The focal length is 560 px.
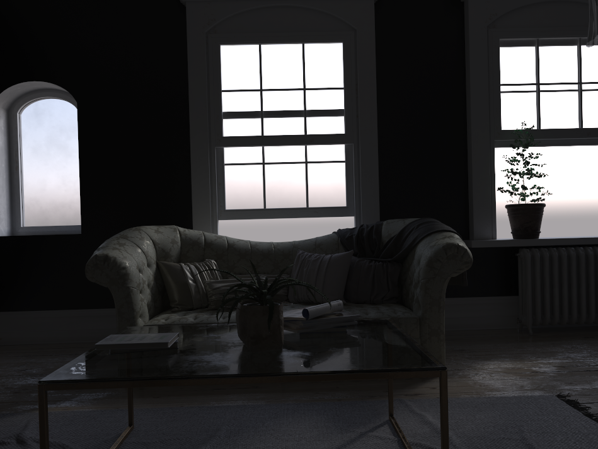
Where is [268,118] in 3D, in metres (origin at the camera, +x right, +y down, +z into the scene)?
(-0.31, -1.05, 5.56)

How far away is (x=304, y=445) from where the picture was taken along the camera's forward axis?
2.73 m

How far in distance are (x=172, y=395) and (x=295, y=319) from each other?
59.0 inches

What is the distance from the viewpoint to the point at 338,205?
562cm

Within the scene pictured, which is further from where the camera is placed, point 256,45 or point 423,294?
point 256,45

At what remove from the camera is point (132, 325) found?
12.9 feet

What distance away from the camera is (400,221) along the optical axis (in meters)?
4.84

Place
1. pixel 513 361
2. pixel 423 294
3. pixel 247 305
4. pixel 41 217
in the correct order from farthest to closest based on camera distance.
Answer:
pixel 41 217, pixel 513 361, pixel 423 294, pixel 247 305

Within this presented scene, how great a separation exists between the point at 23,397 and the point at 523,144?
194 inches

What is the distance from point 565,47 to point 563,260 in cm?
214

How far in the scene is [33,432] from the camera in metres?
3.00

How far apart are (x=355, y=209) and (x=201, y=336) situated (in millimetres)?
3104

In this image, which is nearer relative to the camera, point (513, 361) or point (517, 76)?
point (513, 361)

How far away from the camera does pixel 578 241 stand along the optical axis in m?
5.40

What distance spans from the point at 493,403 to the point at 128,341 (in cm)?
217

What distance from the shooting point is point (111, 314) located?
18.3 feet

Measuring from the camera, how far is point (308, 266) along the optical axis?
466 centimetres

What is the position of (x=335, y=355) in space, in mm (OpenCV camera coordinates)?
(145, 521, 2206)

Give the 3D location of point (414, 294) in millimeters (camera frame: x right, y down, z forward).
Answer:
(878, 527, 4217)

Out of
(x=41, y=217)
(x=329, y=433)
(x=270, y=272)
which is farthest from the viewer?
(x=41, y=217)

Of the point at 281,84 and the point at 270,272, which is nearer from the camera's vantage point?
the point at 270,272

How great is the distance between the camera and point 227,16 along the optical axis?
5519mm

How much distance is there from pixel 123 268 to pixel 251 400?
4.35 feet
